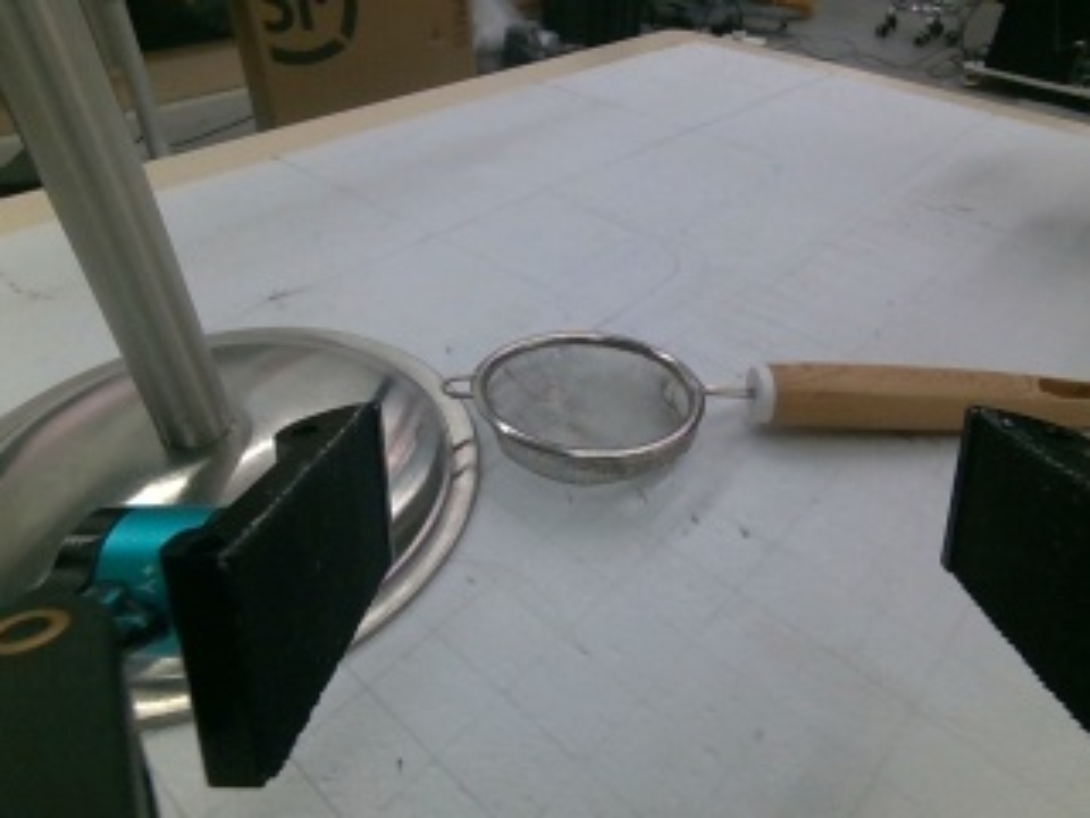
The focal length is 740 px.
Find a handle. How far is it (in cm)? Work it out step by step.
Position in the image: (815, 397)
Edges: (933, 432), (935, 371)
Size in the image = √((935 - 933)² + (432 - 371)²) = 61 px
True size ≈ 2.0 cm
Distance = focal length × true size / size in the image = 740 × 2.0 / 61 = 24.3 cm
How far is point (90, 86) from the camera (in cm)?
14.4
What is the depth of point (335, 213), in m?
0.346
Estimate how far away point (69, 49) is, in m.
0.140
